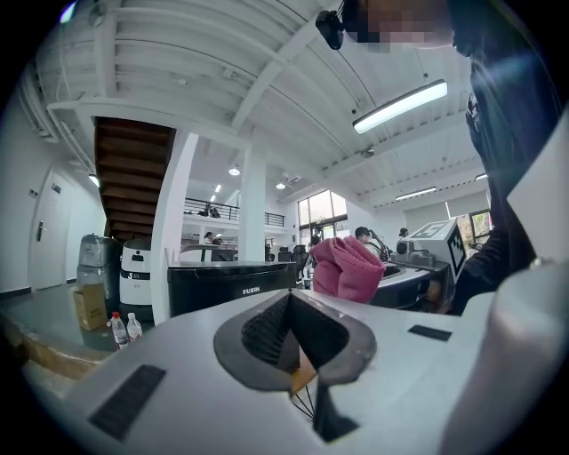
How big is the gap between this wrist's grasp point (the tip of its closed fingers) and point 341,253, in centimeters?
6.3

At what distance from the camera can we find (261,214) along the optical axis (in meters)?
1.492

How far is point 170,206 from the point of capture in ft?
4.035

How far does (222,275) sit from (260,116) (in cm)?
192.5

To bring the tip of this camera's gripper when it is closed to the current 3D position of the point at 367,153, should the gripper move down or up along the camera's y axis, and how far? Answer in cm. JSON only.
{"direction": "up", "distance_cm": 106.0}

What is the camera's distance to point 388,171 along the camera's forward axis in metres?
2.569

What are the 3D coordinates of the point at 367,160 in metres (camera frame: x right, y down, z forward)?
(1.392, -1.115, 2.014)

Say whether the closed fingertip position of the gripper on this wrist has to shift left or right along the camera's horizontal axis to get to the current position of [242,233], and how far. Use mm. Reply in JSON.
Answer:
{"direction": "left", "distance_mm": 502}

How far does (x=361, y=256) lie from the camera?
0.131 m

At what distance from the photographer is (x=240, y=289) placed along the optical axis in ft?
1.156

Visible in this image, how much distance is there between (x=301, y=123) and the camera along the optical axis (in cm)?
160.8

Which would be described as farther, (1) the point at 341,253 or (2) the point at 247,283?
(2) the point at 247,283

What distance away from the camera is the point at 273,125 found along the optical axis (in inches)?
64.19

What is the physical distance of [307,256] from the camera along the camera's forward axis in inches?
104.91

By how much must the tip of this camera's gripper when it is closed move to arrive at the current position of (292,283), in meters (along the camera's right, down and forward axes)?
(0.014, 0.177, 0.394)

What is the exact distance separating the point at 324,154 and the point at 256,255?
206.3 cm

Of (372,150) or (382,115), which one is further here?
(372,150)

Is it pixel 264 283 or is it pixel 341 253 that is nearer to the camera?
pixel 341 253

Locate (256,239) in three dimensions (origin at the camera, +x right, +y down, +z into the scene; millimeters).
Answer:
(-326, 159, 1397)

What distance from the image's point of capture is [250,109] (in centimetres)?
118.4

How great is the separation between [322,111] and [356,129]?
0.507m

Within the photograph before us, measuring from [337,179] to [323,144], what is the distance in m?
1.213

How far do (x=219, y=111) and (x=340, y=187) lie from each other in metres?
2.884

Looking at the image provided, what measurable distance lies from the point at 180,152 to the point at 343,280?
1.881 m

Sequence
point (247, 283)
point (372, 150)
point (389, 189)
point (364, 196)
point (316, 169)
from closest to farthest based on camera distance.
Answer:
point (247, 283) → point (372, 150) → point (316, 169) → point (389, 189) → point (364, 196)

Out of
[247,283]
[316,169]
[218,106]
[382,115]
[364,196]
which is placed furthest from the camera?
[364,196]

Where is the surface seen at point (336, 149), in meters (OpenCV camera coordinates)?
(0.855, -1.305, 2.101)
